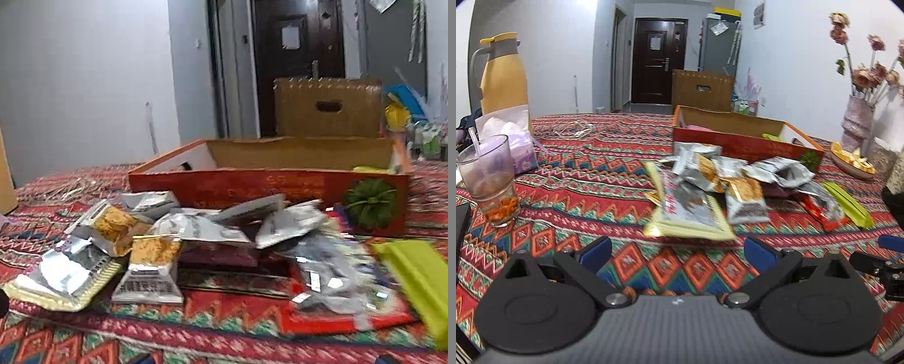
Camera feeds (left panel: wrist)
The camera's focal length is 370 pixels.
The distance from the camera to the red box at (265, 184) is 1.3 feet.
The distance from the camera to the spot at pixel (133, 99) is 10.0 feet.
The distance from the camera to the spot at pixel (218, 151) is 2.1 feet.
